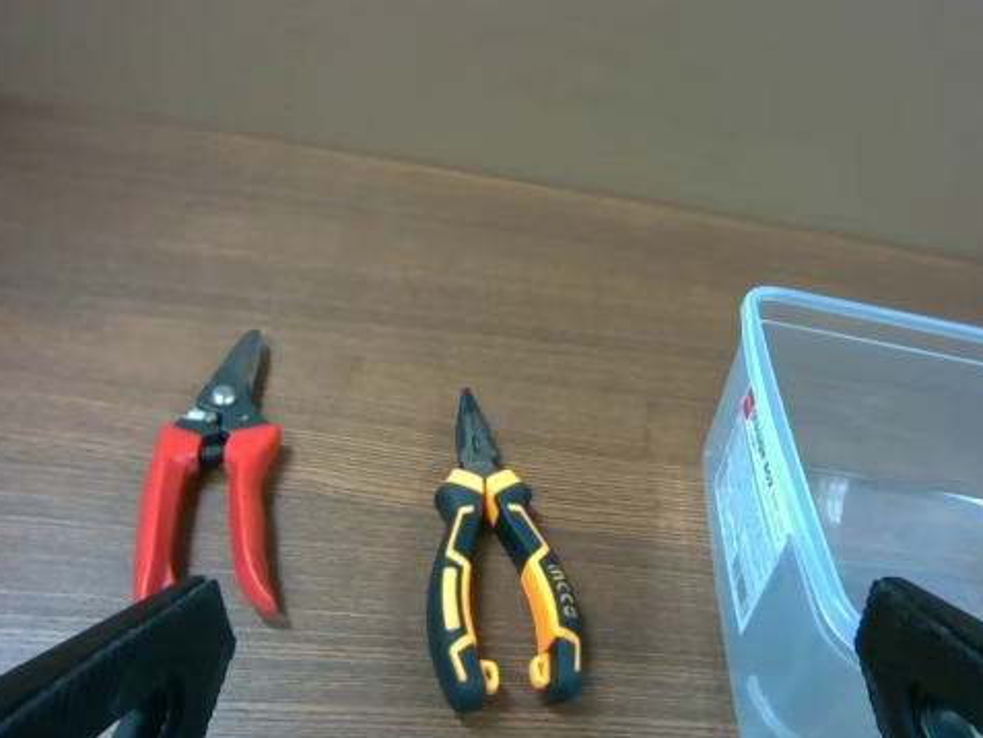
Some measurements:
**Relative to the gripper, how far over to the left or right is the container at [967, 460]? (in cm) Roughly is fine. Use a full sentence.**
Measured left/right from the fingertips, the container at [967, 460] sits 22 centimeters right.

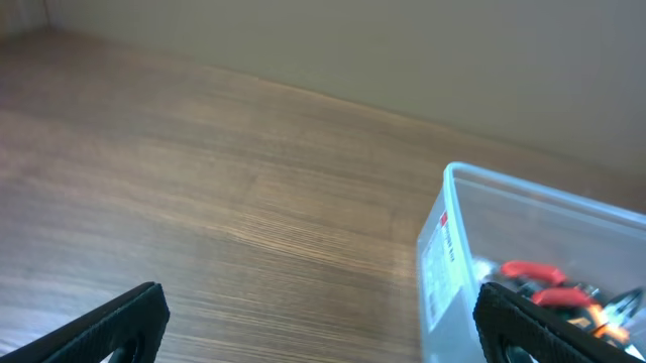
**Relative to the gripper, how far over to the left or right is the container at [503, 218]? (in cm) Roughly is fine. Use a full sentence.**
Measured left/right from the fingertips, the container at [503, 218] sits 18 centimeters right.

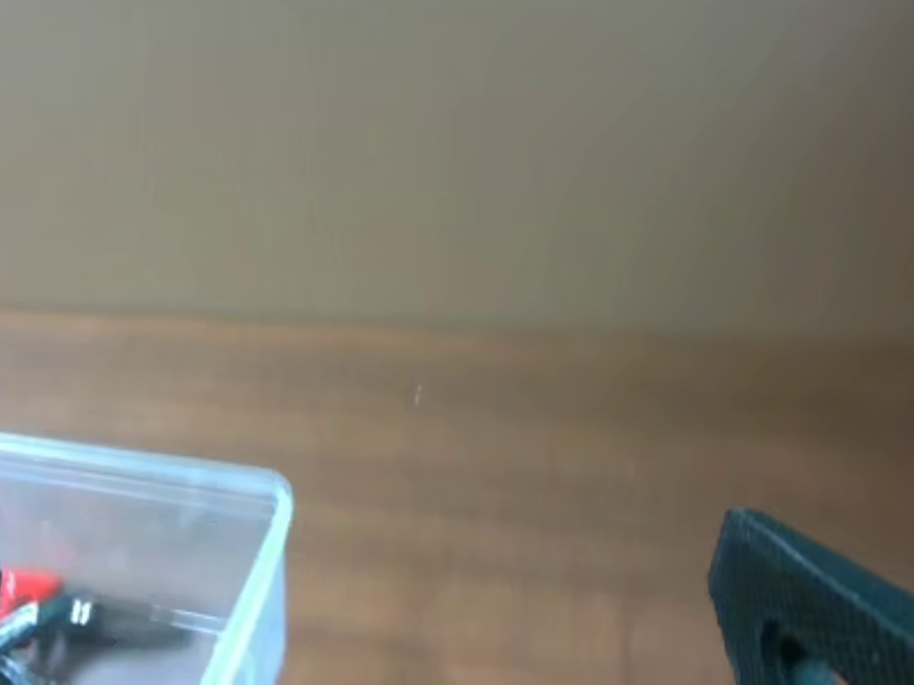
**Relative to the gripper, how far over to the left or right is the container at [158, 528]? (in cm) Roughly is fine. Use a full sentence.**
Measured left/right from the fingertips, the container at [158, 528] sits 10 centimeters left.

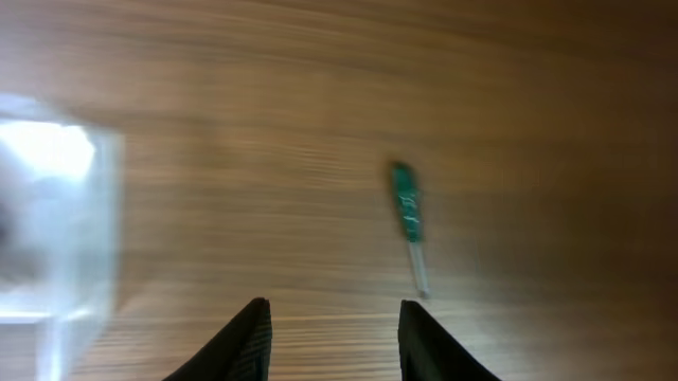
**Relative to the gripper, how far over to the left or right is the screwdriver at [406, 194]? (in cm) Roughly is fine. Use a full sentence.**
Measured left/right from the fingertips, the screwdriver at [406, 194] sits 6 centimeters right.

